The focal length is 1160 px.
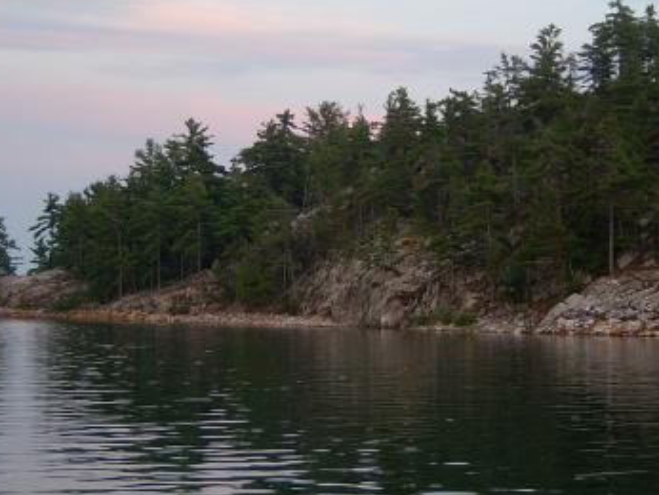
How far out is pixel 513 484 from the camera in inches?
1100

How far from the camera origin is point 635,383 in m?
56.6

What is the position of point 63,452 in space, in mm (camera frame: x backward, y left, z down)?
(-34150, 7774, 5996)

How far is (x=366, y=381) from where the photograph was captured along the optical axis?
58.6 metres

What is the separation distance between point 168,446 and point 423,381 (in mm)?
25243

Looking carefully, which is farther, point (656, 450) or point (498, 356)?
point (498, 356)

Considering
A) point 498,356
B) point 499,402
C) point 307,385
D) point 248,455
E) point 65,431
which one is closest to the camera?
point 248,455

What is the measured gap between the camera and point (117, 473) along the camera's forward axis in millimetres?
30169

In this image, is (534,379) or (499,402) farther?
(534,379)

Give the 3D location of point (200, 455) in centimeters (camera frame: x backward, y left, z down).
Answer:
(-3316, 365, 593)

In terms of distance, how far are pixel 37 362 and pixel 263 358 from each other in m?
14.8

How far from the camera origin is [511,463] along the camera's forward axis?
3123 centimetres

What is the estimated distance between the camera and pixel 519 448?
112 ft

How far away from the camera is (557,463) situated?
31190mm

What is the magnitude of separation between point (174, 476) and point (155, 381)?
30.9 meters

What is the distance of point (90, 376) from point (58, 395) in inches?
459

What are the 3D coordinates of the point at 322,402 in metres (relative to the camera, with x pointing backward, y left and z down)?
(-47.80, 0.27, 6.37)

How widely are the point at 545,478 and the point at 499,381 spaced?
2951cm

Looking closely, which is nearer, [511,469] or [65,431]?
[511,469]

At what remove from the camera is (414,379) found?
196 ft

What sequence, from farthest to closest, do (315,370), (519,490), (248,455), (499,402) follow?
(315,370) → (499,402) → (248,455) → (519,490)

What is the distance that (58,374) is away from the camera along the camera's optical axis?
216 ft

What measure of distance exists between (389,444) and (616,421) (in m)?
9.91
